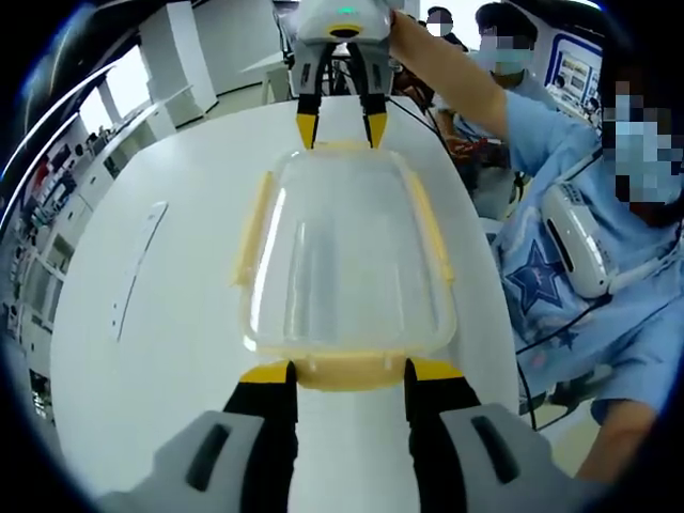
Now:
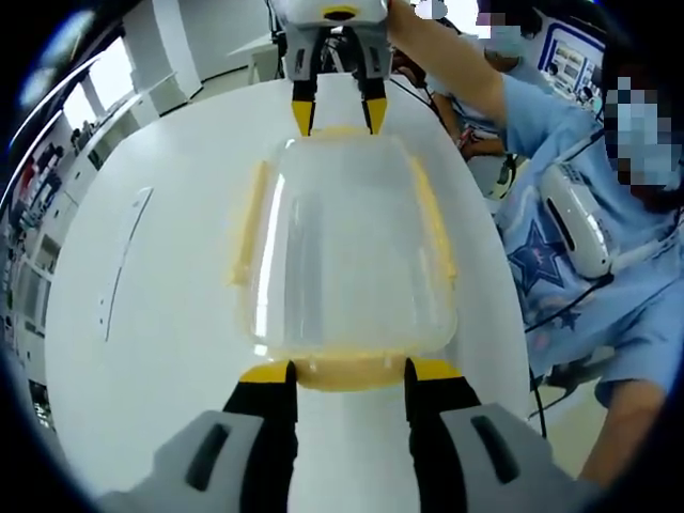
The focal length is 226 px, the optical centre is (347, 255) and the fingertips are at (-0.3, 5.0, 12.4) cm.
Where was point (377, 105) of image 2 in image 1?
[378, 119]
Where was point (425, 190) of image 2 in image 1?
[424, 205]
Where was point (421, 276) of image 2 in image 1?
[420, 283]
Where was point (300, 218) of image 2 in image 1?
[303, 227]
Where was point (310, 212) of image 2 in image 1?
[313, 222]
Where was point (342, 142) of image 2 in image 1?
[345, 156]
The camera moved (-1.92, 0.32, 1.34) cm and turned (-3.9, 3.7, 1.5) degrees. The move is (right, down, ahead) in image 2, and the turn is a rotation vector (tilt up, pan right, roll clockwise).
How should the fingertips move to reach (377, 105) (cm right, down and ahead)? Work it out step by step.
Match in image 1: (378, 119)
Lens distortion: too large to triangulate
Depth by eye ≈ 17.6 cm
Right of the camera ≈ 2.8 cm
Down from the camera ≈ -14.0 cm
Offset = (right, down, depth) − fingertips = (2.8, -14.0, 17.6) − (-0.3, 5.0, 12.4) = (3.1, -19.0, 5.2) cm
Would the fingertips close on that exact spot? no
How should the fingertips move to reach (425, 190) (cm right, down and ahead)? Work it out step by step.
Match in image 1: (424, 205)
Lens distortion: too large to triangulate
Depth by eye ≈ 17.2 cm
Right of the camera ≈ 6.4 cm
Down from the camera ≈ -5.3 cm
Offset = (right, down, depth) − fingertips = (6.4, -5.3, 17.2) − (-0.3, 5.0, 12.4) = (6.7, -10.3, 4.8) cm
Would the fingertips close on that exact spot? no
